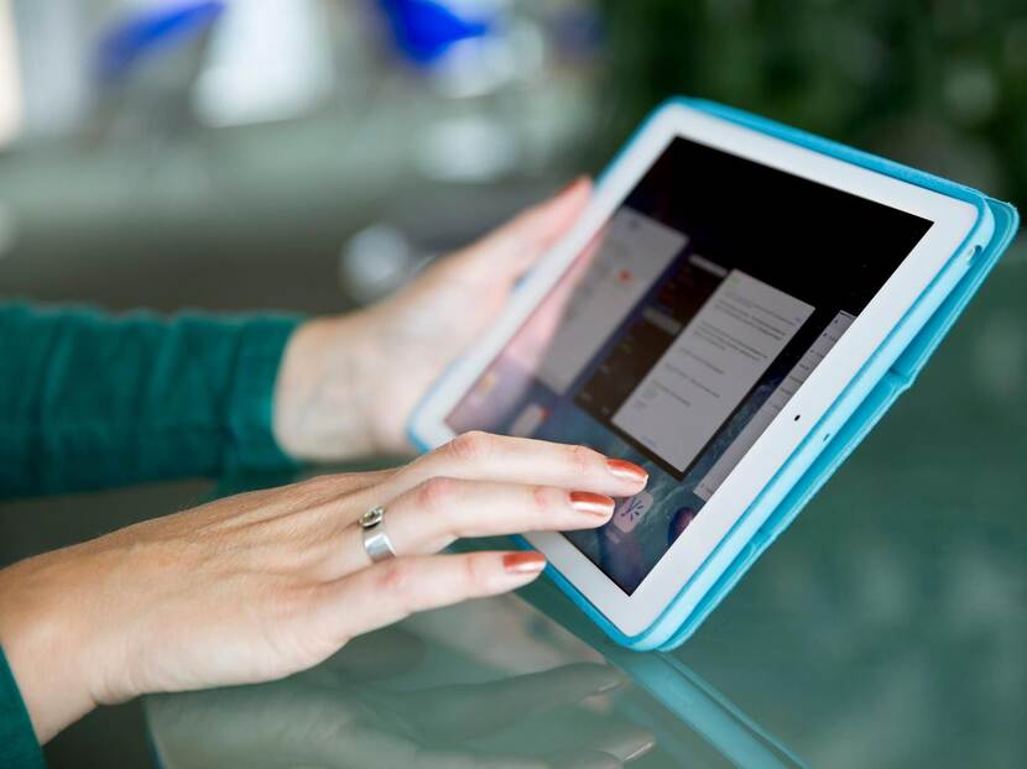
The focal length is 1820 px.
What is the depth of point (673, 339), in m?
0.64
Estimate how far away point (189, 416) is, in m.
0.81
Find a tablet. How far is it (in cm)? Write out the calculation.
Location: (703, 334)
Opposite edges: (530, 537), (876, 171)
Size in the image = √((876 − 530)² + (537 − 171)²) = 504 px
Real size ≈ 16.9 cm
Distance = focal length × real size ÷ size in the image = 1820 × 16.9 ÷ 504 = 61.0 cm
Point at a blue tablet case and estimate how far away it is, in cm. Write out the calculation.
Location: (838, 416)
Opposite edges: (670, 648), (947, 183)
Size in the image = √((947 − 670)² + (648 − 183)²) = 541 px
Real size ≈ 16.3 cm
Distance = focal length × real size ÷ size in the image = 1820 × 16.3 ÷ 541 = 54.8 cm
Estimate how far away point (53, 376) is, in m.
0.81
